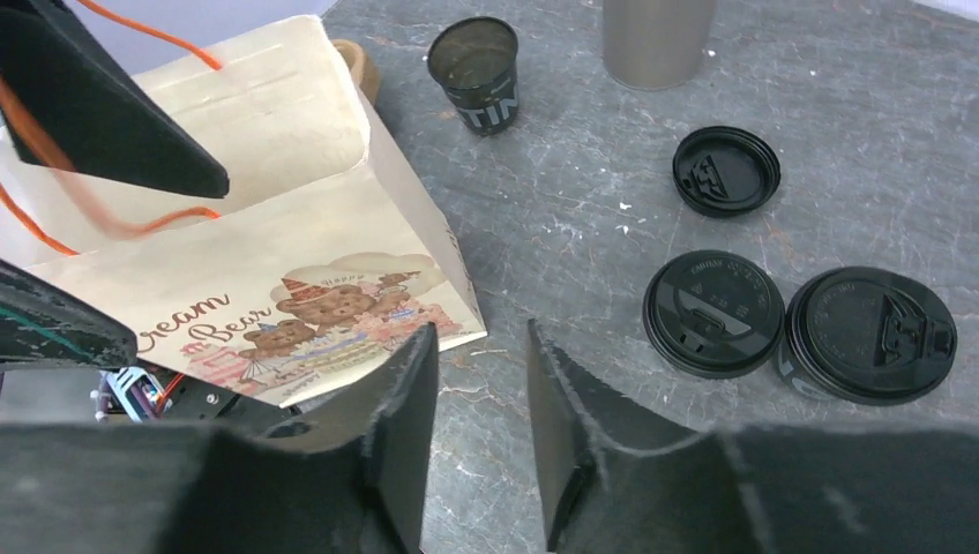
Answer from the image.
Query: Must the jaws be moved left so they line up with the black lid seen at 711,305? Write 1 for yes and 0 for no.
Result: 0
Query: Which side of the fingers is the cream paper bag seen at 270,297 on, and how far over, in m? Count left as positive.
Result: +0.123
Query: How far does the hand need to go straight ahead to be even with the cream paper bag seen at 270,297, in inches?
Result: 3.6
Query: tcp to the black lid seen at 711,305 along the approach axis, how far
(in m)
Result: 0.113
